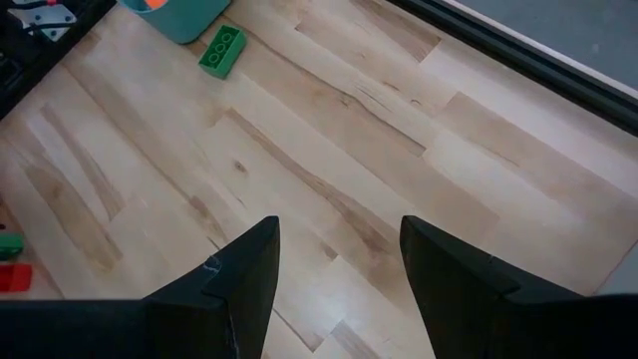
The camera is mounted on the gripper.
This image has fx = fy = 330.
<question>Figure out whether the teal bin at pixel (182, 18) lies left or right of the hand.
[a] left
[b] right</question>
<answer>a</answer>
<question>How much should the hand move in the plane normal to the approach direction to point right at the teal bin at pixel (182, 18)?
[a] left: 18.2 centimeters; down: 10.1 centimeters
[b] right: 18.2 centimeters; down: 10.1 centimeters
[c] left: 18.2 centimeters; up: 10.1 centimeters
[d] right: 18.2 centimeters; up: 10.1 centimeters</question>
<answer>c</answer>
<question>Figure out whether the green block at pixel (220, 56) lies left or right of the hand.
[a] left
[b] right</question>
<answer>a</answer>
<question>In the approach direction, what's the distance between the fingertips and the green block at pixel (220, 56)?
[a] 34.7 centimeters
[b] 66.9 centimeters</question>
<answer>a</answer>
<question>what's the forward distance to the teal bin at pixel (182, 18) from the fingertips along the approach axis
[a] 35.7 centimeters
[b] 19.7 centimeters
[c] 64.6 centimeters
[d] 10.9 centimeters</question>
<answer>a</answer>
